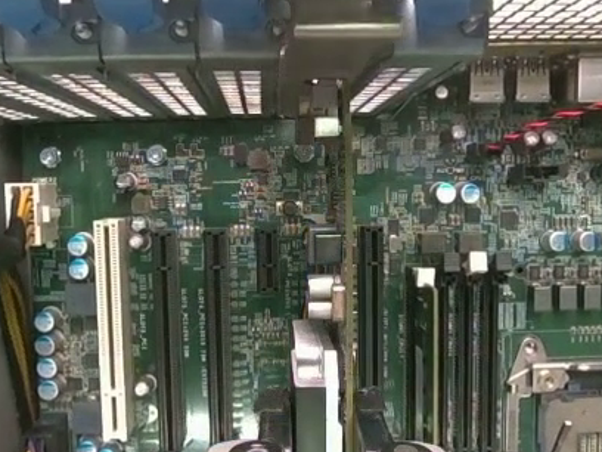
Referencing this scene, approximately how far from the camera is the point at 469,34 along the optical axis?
125 millimetres

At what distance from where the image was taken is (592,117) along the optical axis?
22.5 cm

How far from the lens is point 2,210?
21.7cm

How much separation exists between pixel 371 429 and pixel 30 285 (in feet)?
0.527

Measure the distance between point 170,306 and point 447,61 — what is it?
0.466ft

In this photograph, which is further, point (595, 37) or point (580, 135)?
point (580, 135)

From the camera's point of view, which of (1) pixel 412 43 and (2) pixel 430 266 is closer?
(1) pixel 412 43

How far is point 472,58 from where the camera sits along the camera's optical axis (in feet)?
0.428

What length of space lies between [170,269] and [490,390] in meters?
0.139

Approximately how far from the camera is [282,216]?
23.3 cm

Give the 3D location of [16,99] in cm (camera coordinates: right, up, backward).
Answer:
(-8.3, 3.7, -16.6)

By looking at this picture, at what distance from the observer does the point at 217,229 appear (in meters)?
0.225

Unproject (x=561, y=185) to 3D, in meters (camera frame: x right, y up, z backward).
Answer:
(0.106, 0.017, -0.239)

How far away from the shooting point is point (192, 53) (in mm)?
122

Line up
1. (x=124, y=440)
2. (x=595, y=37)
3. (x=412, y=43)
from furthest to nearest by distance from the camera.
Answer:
1. (x=124, y=440)
2. (x=595, y=37)
3. (x=412, y=43)

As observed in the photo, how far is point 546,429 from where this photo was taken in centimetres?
24.3

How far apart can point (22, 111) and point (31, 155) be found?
41 millimetres
